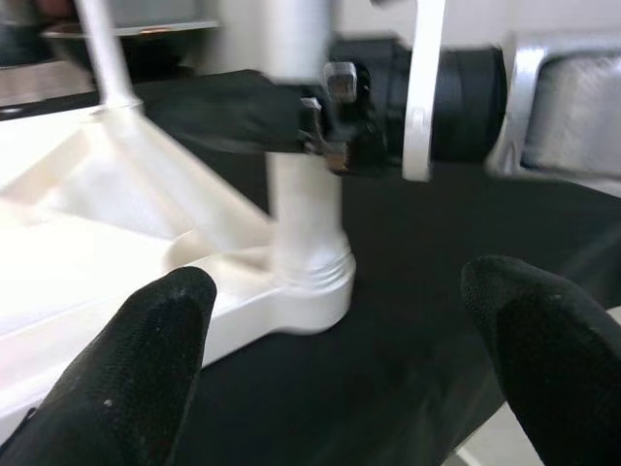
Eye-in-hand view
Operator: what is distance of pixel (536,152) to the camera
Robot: 14.8 cm.
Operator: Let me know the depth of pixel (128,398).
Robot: 6.0 cm.
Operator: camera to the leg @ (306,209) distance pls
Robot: 22.1 cm.
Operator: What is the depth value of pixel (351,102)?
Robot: 15.8 cm.
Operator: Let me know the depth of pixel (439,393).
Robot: 25.6 cm.
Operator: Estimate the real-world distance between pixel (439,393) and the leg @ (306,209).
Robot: 14.8 cm.
